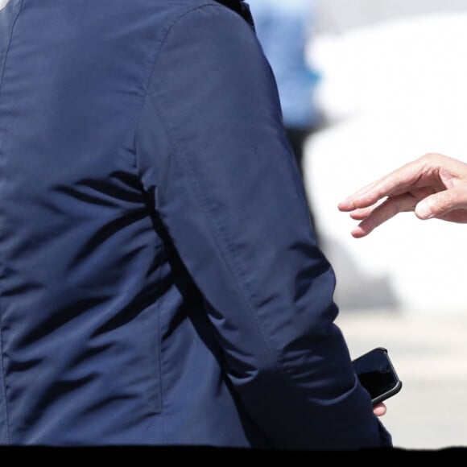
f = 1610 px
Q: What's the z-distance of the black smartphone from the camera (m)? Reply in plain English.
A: Around 2.33 meters.
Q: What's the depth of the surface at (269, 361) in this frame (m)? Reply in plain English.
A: Depth: 2.00 meters.
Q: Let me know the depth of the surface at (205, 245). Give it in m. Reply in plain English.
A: It's 2.00 meters away.
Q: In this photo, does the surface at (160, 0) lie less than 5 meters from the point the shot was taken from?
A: yes
